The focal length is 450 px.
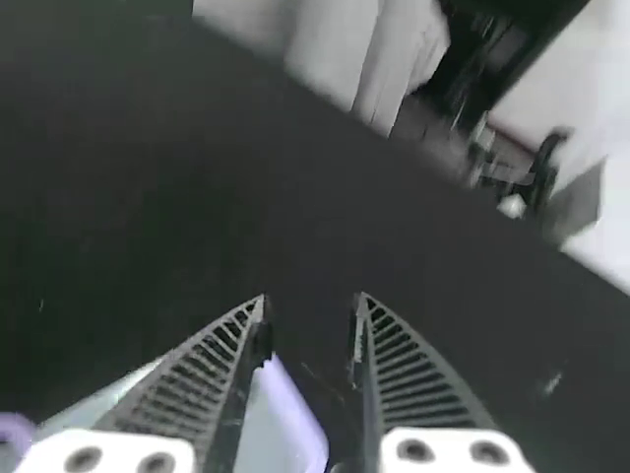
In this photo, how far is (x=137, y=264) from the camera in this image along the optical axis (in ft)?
1.098

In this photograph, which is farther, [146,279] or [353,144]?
[353,144]

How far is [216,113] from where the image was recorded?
16.70 inches

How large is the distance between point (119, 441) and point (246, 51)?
0.464 m

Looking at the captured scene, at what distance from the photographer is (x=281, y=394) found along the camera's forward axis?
1.043ft

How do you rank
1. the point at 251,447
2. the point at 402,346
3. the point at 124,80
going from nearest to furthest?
the point at 402,346 < the point at 251,447 < the point at 124,80

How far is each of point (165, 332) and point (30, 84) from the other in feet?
0.801

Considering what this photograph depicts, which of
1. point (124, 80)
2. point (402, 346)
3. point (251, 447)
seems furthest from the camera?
point (124, 80)

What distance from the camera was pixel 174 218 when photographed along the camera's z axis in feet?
1.184

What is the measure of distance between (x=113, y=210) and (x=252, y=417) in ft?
0.618

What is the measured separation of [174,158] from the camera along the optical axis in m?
0.388

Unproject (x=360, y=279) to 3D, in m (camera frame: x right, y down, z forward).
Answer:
(0.044, 0.039, 0.382)

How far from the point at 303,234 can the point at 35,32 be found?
30.5 centimetres

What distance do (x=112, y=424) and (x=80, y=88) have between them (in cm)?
38.7

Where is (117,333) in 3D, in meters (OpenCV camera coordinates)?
(-0.133, 0.069, 0.309)

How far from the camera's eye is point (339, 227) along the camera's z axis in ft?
1.322

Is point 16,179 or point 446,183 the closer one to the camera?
point 16,179

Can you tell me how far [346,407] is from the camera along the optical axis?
32.8cm

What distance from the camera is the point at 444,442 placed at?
76 millimetres

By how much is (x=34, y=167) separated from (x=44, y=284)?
9.8 centimetres

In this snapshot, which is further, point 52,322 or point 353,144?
point 353,144

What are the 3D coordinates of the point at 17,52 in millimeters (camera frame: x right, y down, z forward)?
(-255, -157, 387)

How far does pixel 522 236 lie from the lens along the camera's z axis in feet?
1.507
